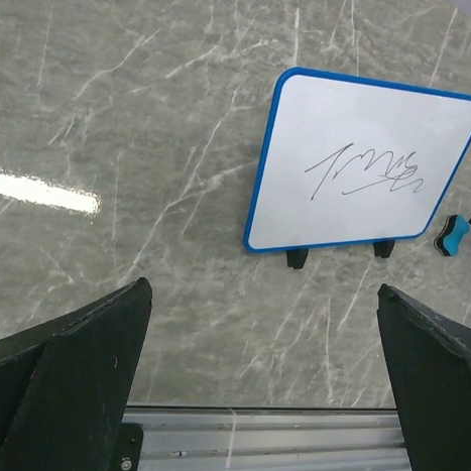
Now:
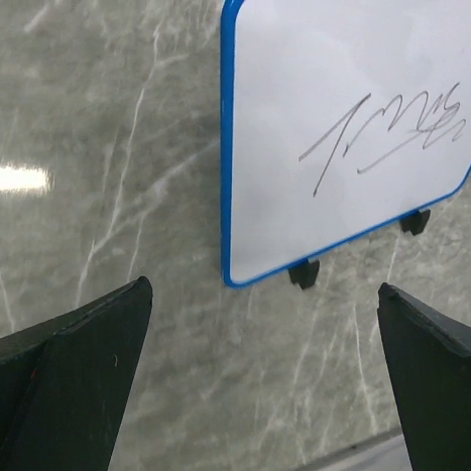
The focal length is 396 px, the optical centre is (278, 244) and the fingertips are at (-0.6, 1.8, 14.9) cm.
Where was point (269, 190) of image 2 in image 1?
[283, 186]
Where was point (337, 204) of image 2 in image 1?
[327, 212]
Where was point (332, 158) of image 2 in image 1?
[325, 178]
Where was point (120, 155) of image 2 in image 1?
[198, 154]
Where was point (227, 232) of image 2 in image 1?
[253, 207]
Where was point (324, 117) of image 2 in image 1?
[323, 149]
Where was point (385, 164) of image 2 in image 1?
[362, 194]
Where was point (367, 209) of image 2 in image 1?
[348, 223]
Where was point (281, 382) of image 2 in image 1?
[266, 335]
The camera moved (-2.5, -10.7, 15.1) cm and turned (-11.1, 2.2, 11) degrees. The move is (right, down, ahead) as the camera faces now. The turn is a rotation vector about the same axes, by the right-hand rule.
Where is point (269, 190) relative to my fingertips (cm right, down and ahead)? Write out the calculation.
Same point in image 1: (283, 186)
Lens distortion: small
With the camera's turn undone = (283, 186) rotated by (11.1, -2.2, -11) degrees = (248, 106)
Parallax in y = 106 - 190 = -84 px
Pixels from centre = 106 - 244 = -138 px
Depth = (focal length * move down - pixels from centre * move ahead) / parallax = (396 * (-10.7) - (-138) * 15.1) / (-84) = (-4237.2 - (-2083.8)) / (-84) = -2153.4 / (-84) = 25.6 cm
Right of the camera = (x - centre x) * depth / focal length = (269 - 278) * 25.6 / 396 = -0.6 cm
Down from the camera = (y - centre y) * depth / focal length = (190 - 244) * 25.6 / 396 = -3.5 cm
From the fingertips = (right, down, depth) - fingertips = (-0.6, -3.5, 25.6) - (-0.6, 1.8, 14.9) = (0.0, -5.3, 10.7) cm
Would the fingertips close on that exact spot? no
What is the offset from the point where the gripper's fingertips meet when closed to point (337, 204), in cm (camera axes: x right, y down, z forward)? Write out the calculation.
Same point in image 1: (327, 212)
Lens distortion: small
With the camera's turn undone = (327, 212) rotated by (11.1, -2.2, -11) degrees = (298, 126)
Parallax in y = 126 - 204 = -78 px
Pixels from centre = 126 - 244 = -118 px
Depth = (focal length * move down - pixels from centre * move ahead) / parallax = (396 * (-10.7) - (-118) * 15.1) / (-78) = (-4237.2 - (-1781.8)) / (-78) = -2455.4 / (-78) = 31.5 cm
Right of the camera = (x - centre x) * depth / focal length = (337 - 278) * 31.5 / 396 = 4.7 cm
Down from the camera = (y - centre y) * depth / focal length = (204 - 244) * 31.5 / 396 = -3.2 cm
From the fingertips = (right, down, depth) - fingertips = (4.7, -3.2, 31.5) - (-0.6, 1.8, 14.9) = (5.3, -5.0, 16.6) cm
Would the fingertips close on that exact spot? no
